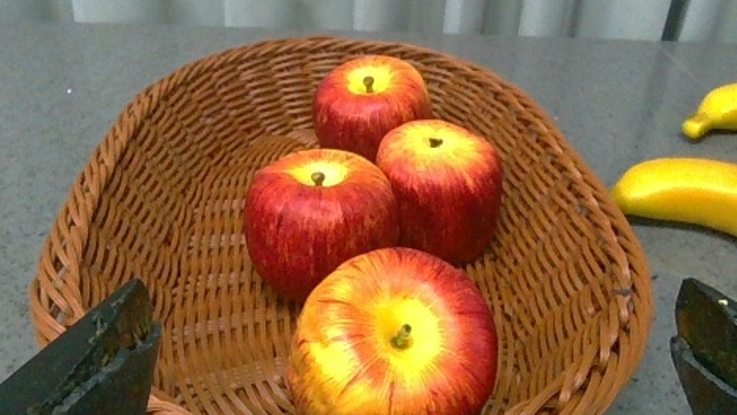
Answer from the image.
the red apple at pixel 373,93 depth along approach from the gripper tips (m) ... 0.246
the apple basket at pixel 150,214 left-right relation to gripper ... left
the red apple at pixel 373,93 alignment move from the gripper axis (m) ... right: 0.007, down: 0.076
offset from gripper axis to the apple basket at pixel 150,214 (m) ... left: 0.109, down: 0.116
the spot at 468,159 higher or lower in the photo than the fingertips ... higher
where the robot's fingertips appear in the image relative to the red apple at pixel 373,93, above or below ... below
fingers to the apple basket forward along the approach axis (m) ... 0.185
